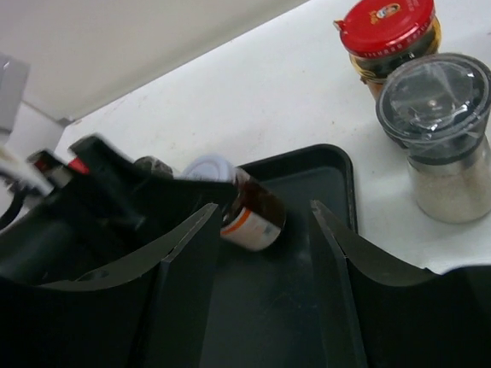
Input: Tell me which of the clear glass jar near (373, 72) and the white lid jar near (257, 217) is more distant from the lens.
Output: white lid jar
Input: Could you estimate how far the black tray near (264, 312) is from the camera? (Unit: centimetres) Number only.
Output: 31.7
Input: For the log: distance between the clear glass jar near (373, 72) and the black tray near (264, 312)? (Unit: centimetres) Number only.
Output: 23.5
